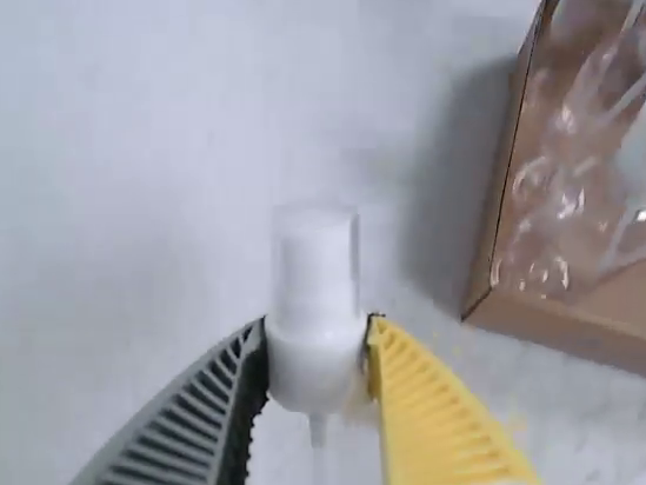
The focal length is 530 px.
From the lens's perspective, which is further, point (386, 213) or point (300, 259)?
point (386, 213)

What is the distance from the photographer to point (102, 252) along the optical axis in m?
0.259

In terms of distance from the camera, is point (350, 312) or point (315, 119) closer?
point (350, 312)

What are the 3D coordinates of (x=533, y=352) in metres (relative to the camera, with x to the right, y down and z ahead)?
(0.092, 0.048, 0.233)

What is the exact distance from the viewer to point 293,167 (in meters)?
0.266

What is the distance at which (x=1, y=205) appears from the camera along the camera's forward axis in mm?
270

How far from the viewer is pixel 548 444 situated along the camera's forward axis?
0.725 feet

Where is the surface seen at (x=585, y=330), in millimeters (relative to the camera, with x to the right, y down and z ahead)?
(99, 33, 201)

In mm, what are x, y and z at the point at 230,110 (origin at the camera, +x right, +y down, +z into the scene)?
(-49, -69, 278)

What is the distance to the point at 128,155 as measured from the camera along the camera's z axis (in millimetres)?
274

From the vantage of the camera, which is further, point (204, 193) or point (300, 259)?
point (204, 193)

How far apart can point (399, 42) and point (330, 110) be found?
0.054 metres

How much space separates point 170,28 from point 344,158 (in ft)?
0.410

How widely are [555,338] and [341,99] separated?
6.03 inches

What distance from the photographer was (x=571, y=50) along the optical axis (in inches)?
9.51

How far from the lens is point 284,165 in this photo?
267mm

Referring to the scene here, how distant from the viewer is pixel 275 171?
26.6 cm

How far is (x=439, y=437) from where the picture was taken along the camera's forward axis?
90 millimetres

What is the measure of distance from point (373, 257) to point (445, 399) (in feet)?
0.500

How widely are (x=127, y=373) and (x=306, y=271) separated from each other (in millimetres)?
161

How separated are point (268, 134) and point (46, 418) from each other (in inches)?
6.62
